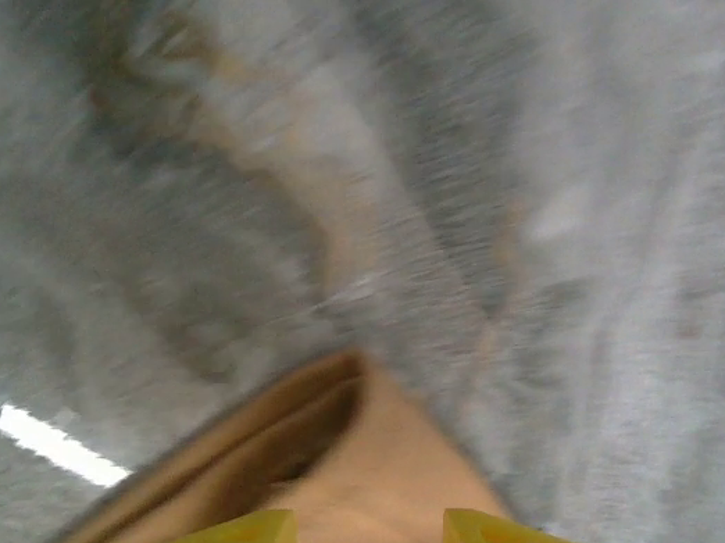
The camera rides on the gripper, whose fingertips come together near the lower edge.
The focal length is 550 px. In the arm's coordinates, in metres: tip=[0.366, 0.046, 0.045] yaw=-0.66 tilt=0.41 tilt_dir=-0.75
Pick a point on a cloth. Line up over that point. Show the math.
Cloth: pixel (334, 447)
Going straight down, the gripper lands at: (315, 441)
Offset right in the picture ~ 0.004 m
Offset up in the picture ~ -0.003 m
Picture right, in the arm's axes = (cos(yaw), sin(yaw)) = (cos(-0.66), sin(-0.66)) = (0.790, -0.613)
Picture up, in the arm's axes = (-sin(yaw), cos(yaw)) = (0.613, 0.790)
Move = offset right * picture right + offset up * picture up = 0.004 * (0.790, -0.613) + (-0.003) * (0.613, 0.790) = (0.001, -0.005) m
New position = tip + move = (0.366, 0.046) + (0.001, -0.005) = (0.367, 0.041) m
Length of the move = sqrt(0.001**2 + (-0.005)**2) = 0.005 m
Lined up before the move (within 0.02 m)? 0.005 < 0.02, so yes
